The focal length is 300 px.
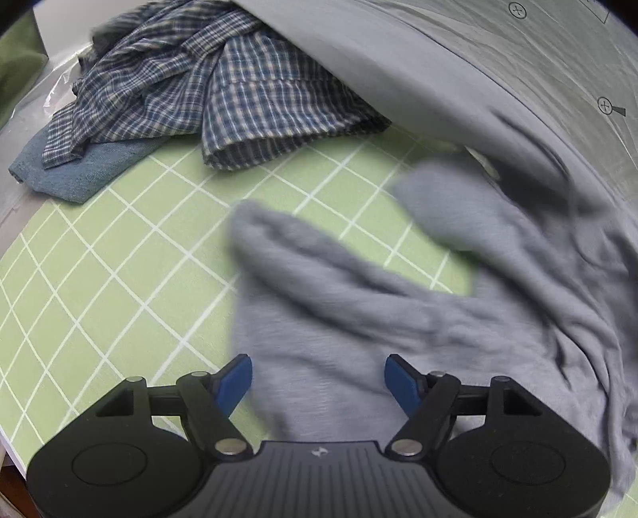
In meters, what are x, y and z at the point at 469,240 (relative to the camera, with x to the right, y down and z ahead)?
(0.122, -0.042, 0.217)

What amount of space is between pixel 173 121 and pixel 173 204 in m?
0.072

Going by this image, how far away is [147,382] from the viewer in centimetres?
16.0

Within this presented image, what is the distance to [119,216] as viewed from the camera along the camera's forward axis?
0.637 ft

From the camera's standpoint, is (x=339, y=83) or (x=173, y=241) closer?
(x=173, y=241)

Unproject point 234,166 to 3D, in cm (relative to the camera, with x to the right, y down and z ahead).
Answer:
(-6.4, -9.6, 20.7)

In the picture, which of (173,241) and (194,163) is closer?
(173,241)

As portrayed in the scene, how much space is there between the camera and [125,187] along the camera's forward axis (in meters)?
0.203

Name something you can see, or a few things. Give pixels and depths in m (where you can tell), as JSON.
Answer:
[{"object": "grey garment", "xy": [458, 318]}, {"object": "green grid mat", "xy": [119, 279], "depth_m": 0.178}, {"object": "blue plaid shirt", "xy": [223, 92], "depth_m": 0.177}]

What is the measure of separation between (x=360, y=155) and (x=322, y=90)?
0.071 meters

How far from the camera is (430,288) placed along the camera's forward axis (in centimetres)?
21.3

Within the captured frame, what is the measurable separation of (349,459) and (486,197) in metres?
0.252

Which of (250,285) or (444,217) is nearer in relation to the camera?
(250,285)

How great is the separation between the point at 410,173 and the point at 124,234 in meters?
0.250

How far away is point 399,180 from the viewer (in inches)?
9.68

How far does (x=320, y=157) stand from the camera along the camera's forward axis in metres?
0.240

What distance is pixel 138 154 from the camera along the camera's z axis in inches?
8.02

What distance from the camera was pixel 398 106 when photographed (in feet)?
0.658
